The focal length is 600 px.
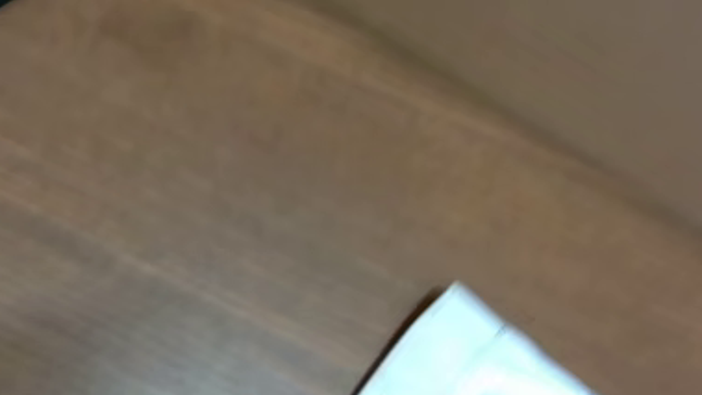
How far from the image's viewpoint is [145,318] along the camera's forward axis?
195 millimetres

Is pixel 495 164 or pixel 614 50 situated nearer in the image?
pixel 614 50

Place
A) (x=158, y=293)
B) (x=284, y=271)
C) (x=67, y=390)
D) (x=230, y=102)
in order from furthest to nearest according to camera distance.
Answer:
1. (x=230, y=102)
2. (x=284, y=271)
3. (x=158, y=293)
4. (x=67, y=390)

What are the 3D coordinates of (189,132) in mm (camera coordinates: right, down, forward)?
(-65, -26, 237)

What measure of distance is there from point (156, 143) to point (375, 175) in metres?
0.096

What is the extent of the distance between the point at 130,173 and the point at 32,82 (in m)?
0.052

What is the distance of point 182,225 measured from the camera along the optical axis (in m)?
0.217

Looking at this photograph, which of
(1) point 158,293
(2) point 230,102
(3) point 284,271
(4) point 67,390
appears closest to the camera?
(4) point 67,390

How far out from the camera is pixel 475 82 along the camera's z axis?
31.3cm

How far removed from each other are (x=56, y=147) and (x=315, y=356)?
0.121m

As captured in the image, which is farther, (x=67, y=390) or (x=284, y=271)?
(x=284, y=271)

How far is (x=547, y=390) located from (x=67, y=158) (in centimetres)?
21.2

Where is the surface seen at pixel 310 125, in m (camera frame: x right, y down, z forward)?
(-0.019, -0.032, 0.267)

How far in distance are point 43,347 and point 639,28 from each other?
0.256 meters

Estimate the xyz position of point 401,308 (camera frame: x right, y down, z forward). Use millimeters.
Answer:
(19, 45, 243)

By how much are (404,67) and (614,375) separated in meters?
0.172

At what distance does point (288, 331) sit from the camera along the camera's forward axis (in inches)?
8.52

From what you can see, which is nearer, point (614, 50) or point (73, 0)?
point (73, 0)

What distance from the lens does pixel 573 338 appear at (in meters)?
0.277

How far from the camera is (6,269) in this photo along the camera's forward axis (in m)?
0.181

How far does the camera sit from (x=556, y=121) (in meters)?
0.318

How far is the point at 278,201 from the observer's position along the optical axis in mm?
241

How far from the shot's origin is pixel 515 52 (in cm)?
29.1
